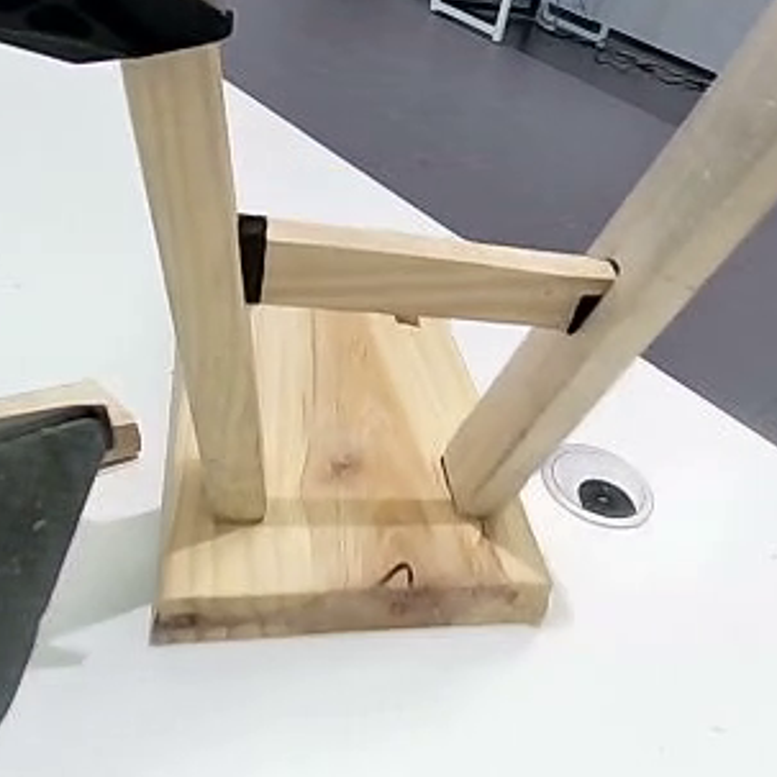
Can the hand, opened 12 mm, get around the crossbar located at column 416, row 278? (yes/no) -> no
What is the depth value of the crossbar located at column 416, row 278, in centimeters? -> About 23 cm.
